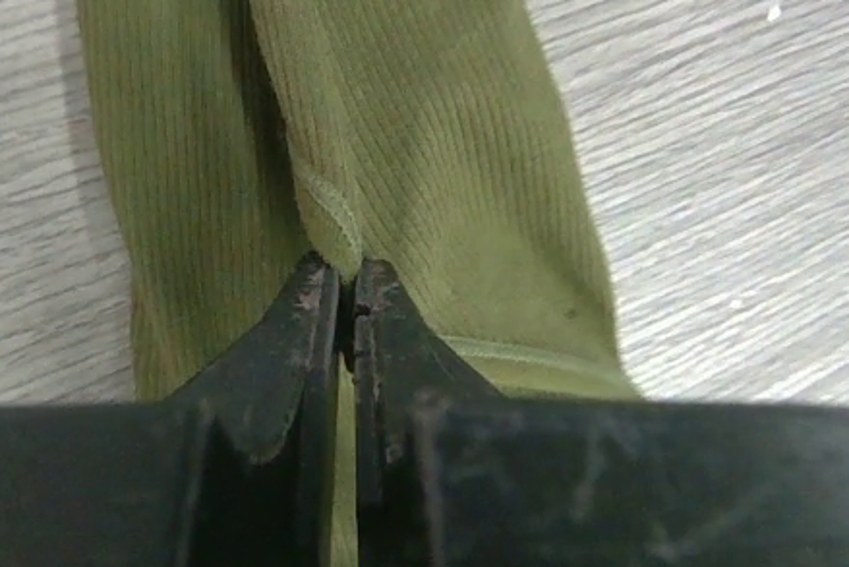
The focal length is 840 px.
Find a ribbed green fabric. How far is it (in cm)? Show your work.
Pixel: (329, 115)
Endpoints: (91, 94), (528, 22)
Size in pixels = √((528 − 91)² + (94 − 22)²) = 443 px
True size ≈ 10.0 cm
Distance from the camera = focal length × true size ÷ size in pixels = 840 × 10.0 ÷ 443 = 19.0 cm
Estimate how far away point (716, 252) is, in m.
0.219
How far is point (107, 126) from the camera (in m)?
0.168
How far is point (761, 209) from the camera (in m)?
0.222
